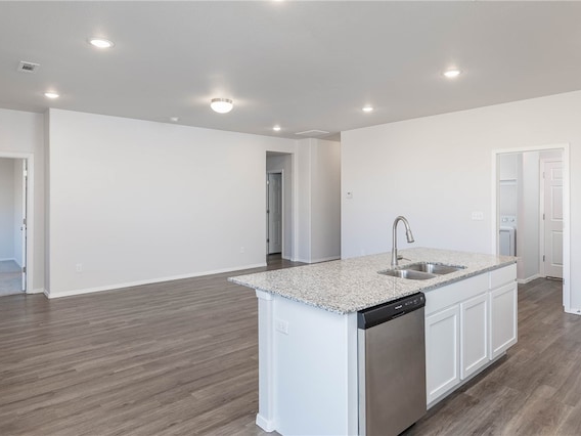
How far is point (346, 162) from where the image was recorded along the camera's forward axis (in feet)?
23.6

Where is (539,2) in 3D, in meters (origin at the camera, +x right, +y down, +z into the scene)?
(1.60, -1.39, 2.53)

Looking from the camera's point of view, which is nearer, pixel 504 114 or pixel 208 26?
pixel 208 26

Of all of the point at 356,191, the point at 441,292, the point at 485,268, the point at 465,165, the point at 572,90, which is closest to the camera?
the point at 441,292

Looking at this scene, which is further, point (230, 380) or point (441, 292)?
point (230, 380)

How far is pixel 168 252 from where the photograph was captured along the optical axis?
6.58m

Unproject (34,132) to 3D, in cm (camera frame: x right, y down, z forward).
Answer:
(-372, -124, 567)

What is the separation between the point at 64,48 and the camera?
3.23 metres

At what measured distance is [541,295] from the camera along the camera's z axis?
5.49 m

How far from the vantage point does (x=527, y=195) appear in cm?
646

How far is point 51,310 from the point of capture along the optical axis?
4.83 meters

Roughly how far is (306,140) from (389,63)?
466 centimetres

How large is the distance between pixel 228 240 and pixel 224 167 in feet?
4.45

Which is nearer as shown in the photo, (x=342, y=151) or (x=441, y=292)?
(x=441, y=292)

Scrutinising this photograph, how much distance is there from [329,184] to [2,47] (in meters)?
6.34

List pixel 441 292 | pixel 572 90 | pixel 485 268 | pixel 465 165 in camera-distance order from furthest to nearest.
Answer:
pixel 465 165 → pixel 572 90 → pixel 485 268 → pixel 441 292

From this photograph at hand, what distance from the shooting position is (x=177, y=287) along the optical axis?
6085mm

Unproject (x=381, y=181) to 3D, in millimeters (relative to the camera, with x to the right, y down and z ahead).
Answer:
(1540, -618, 6680)

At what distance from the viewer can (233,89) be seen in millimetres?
4450

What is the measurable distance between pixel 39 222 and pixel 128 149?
5.42ft

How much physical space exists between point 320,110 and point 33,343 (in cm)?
435

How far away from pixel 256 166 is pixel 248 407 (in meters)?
5.63

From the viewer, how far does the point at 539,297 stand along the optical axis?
538 centimetres
